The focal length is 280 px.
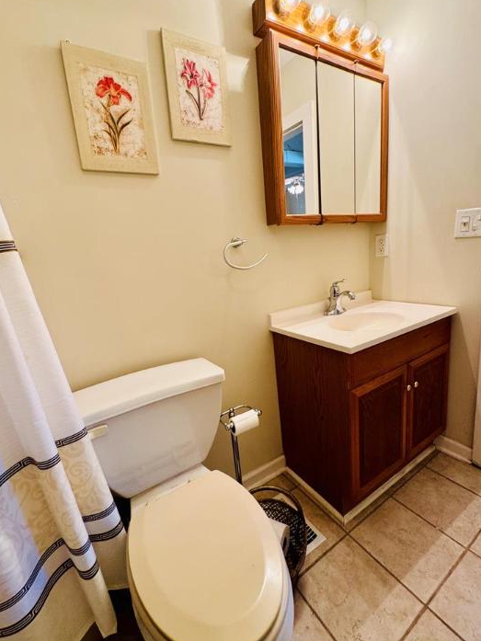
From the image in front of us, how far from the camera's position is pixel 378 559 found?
3.46 feet

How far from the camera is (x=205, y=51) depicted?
96cm

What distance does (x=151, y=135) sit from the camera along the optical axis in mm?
922

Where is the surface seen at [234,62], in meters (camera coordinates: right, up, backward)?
(-0.02, 1.01, -1.04)

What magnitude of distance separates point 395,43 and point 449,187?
760 mm

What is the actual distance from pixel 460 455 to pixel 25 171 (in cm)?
219

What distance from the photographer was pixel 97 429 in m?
0.77

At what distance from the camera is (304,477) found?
1360 mm

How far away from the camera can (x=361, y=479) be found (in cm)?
115

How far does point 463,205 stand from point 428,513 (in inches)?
53.1

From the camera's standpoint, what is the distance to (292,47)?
1.07m

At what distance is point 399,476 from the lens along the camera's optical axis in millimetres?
1377

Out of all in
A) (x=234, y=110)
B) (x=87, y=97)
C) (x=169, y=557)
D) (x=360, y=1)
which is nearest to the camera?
(x=169, y=557)

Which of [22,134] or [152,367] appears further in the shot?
[152,367]

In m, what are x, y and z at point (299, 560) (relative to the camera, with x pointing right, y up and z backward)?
(0.20, -0.83, -0.99)

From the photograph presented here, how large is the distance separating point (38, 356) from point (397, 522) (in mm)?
1443

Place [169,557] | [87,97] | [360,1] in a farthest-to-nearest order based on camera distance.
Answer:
[360,1] → [87,97] → [169,557]

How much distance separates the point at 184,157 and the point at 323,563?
5.20ft

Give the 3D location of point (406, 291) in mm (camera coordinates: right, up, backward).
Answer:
(897, 165, -1493)

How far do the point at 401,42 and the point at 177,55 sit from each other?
44.1 inches

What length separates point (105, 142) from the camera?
865mm

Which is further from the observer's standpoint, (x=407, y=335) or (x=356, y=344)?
(x=407, y=335)
